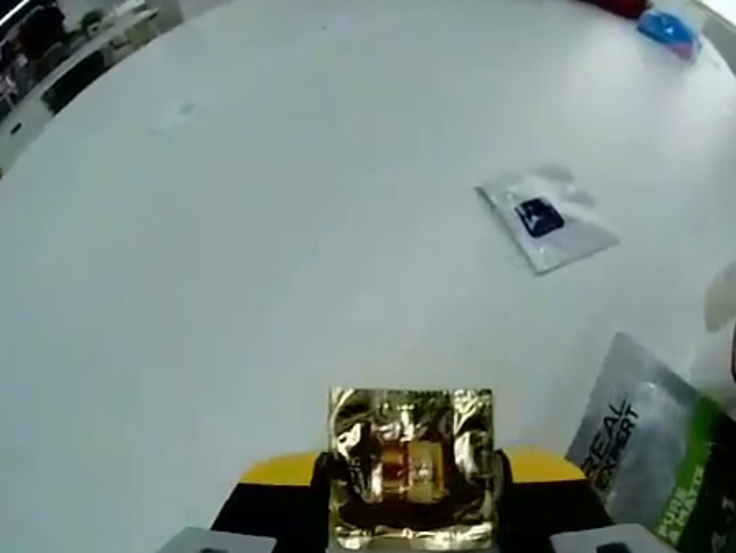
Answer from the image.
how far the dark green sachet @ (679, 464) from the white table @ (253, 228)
24.2 cm
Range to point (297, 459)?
Roughly 9.3 cm.
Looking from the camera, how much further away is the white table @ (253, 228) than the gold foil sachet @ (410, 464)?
That's about 6.8 cm.
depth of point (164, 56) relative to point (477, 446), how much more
That's about 30.4 cm.
